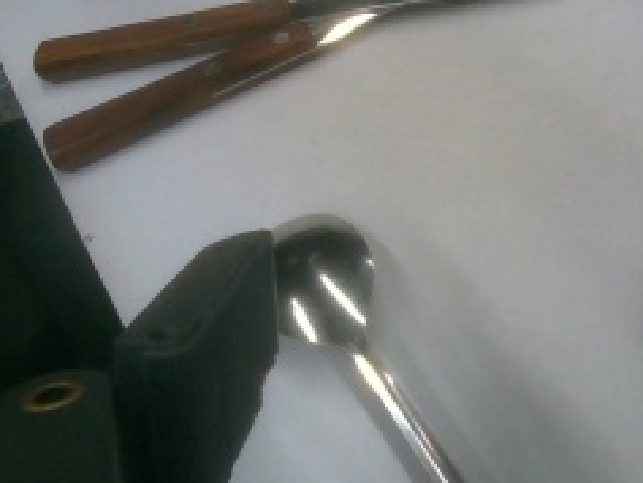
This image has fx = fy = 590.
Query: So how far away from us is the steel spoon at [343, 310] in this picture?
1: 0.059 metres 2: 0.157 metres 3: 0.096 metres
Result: 2
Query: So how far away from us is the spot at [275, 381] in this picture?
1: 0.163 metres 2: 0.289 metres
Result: 1
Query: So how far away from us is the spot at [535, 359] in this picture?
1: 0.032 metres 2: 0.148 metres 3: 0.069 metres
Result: 2
